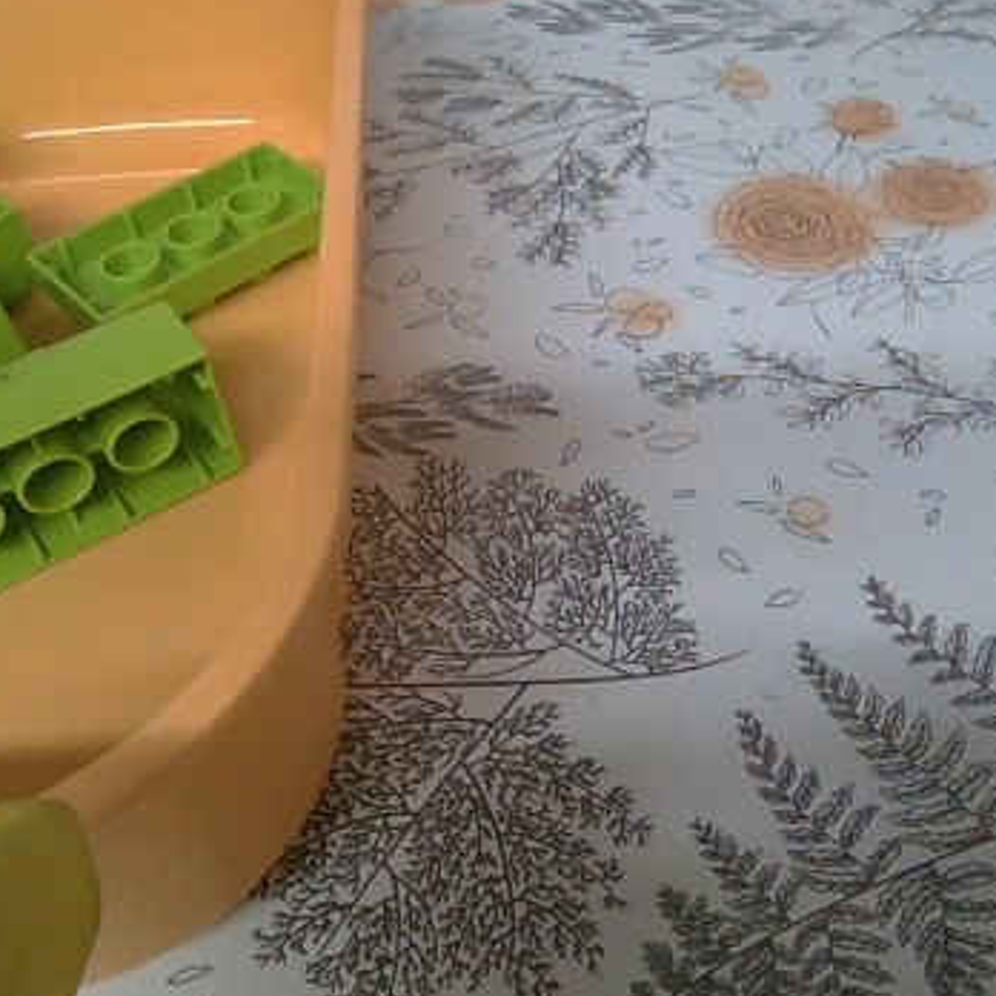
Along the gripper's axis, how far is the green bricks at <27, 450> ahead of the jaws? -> 10.2 centimetres
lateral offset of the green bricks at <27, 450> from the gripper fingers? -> 10.5 centimetres left
